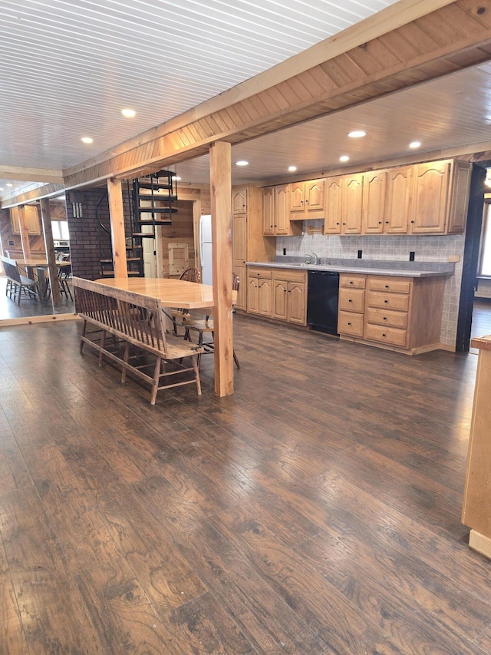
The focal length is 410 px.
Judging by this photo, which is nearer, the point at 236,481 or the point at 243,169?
the point at 236,481

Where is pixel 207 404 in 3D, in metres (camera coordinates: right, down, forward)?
(-0.31, 0.63, 3.38)

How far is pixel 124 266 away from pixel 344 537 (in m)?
4.83

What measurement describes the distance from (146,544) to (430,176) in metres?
4.55

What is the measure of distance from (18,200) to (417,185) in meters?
8.04

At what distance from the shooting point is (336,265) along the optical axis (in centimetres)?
621

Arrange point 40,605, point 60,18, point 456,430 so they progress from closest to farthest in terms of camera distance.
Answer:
point 40,605 < point 60,18 < point 456,430

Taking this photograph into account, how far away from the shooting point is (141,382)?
3926 mm

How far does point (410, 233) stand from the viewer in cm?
486

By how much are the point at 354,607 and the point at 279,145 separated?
4178mm

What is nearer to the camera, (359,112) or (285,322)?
(359,112)

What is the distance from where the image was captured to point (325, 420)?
304 centimetres

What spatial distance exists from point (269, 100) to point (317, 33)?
518 mm

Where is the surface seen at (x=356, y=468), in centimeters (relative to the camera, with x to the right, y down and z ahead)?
(65, 82, 241)

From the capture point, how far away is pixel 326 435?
2820mm

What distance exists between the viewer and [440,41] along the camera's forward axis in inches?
65.9

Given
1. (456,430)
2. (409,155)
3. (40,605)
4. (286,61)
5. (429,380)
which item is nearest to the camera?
(40,605)

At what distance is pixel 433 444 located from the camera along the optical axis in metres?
2.67

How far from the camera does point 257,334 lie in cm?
581

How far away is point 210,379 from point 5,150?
3822 mm

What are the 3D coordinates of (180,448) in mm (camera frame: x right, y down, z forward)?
(-417, 775, 2662)

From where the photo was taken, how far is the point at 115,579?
1623 mm

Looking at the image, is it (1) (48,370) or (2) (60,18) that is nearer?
(2) (60,18)
